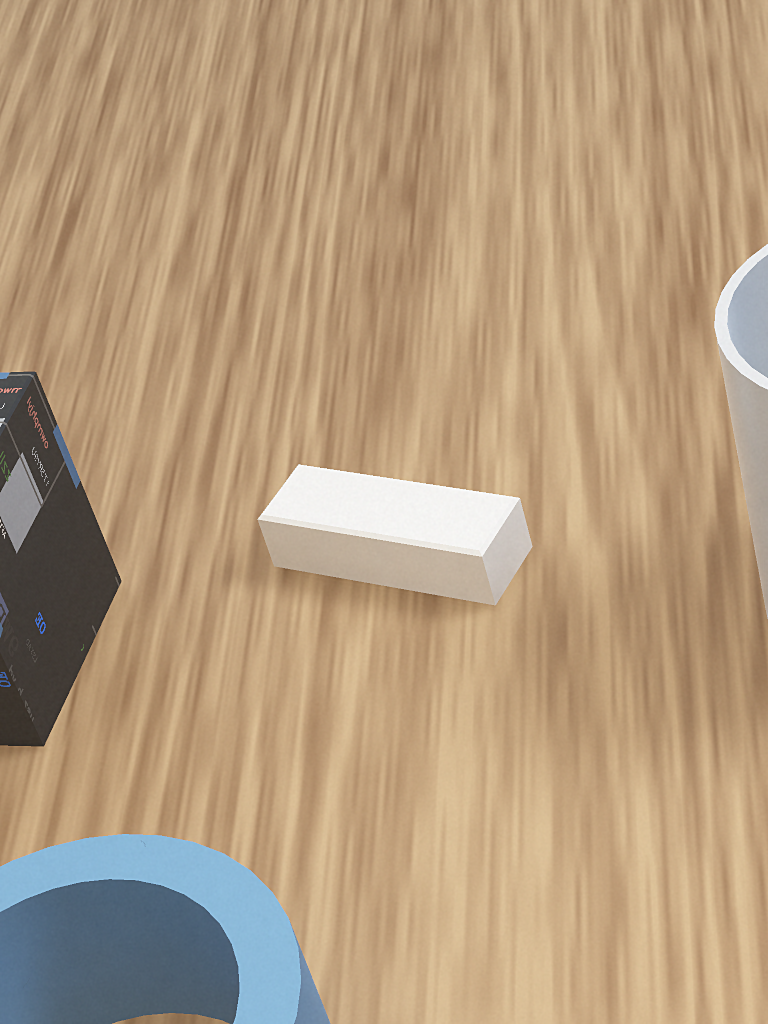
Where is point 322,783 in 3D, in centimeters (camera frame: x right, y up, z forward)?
(-1.6, -6.9, 60.1)

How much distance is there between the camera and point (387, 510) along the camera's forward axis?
0.646m

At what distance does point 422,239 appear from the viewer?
2.568ft

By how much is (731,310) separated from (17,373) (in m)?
0.195

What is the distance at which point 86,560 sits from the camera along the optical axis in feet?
2.166

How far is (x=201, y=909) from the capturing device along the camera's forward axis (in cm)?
51.4

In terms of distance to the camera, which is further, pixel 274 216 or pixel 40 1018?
pixel 274 216

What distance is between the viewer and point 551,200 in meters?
0.783

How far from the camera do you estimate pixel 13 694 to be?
24.54 inches

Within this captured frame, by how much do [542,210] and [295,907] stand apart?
0.294 meters

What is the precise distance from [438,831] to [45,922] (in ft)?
0.334

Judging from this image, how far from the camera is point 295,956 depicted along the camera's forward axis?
49.5 cm

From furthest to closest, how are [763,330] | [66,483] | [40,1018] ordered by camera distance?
1. [66,483]
2. [763,330]
3. [40,1018]

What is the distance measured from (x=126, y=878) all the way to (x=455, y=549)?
147 mm

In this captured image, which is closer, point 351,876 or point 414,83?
point 351,876

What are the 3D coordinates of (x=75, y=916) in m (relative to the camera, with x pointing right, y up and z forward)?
(-0.069, -0.091, 0.533)

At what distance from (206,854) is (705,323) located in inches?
10.49

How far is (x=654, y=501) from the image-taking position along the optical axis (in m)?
0.654

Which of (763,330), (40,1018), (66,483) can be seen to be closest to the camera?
(40,1018)

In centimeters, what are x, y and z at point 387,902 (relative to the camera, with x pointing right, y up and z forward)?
(0.1, -9.3, 56.5)

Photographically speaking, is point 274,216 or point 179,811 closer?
point 179,811

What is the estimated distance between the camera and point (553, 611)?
630 mm
